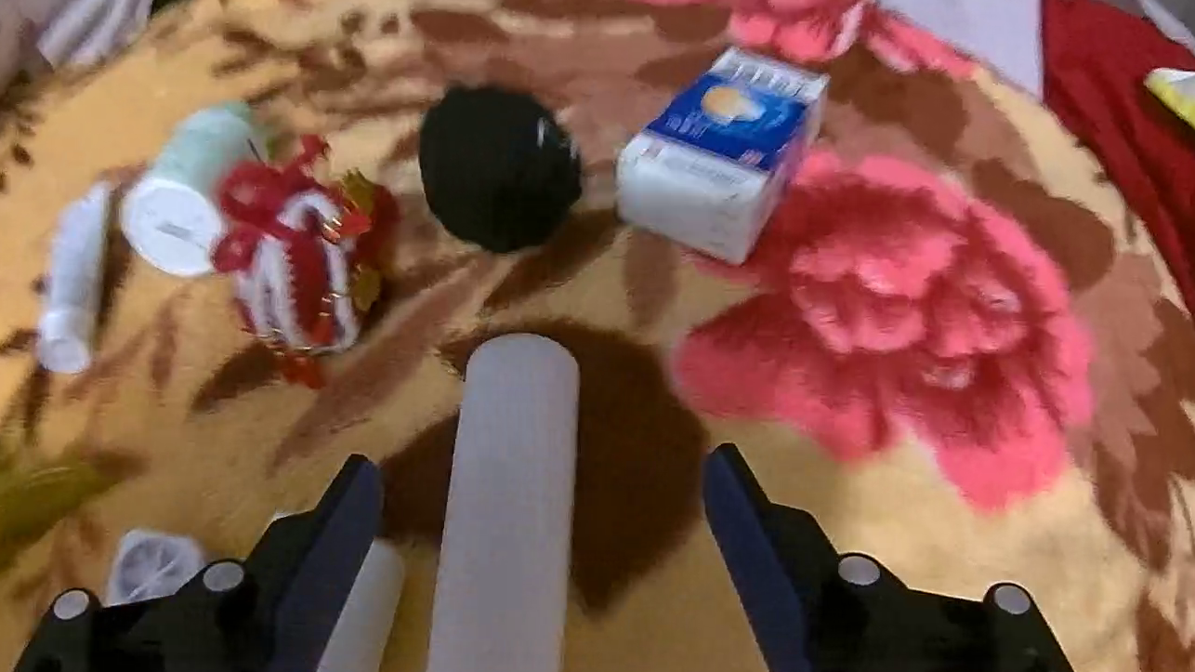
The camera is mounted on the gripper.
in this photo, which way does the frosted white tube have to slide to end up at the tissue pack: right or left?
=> right
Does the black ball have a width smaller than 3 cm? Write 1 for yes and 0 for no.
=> 0
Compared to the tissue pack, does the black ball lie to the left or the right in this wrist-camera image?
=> left
